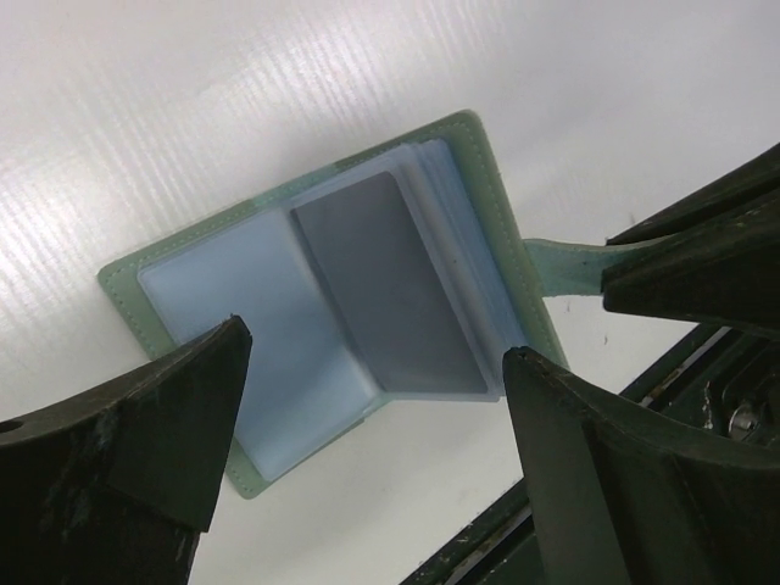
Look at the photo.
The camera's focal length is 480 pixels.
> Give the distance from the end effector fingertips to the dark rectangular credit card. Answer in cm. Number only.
3.4
